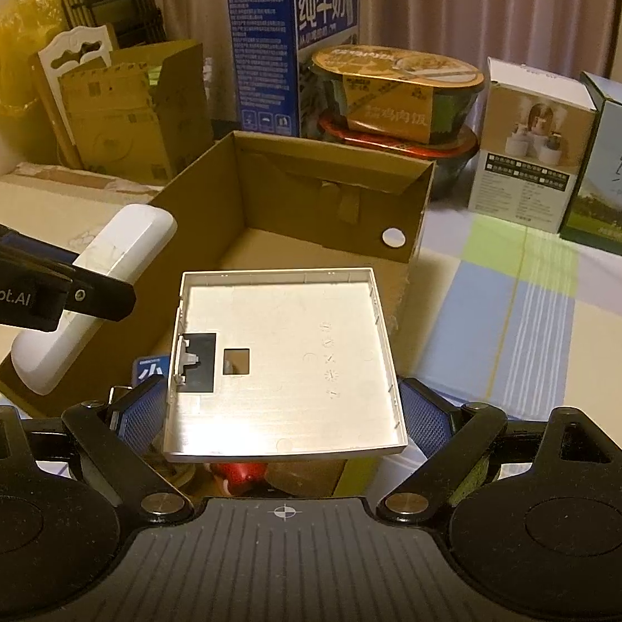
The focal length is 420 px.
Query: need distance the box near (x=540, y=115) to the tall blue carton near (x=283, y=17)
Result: 12.3 inches
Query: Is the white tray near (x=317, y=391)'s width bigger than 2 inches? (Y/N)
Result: Y
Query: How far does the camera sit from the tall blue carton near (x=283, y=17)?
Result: 16.1 inches
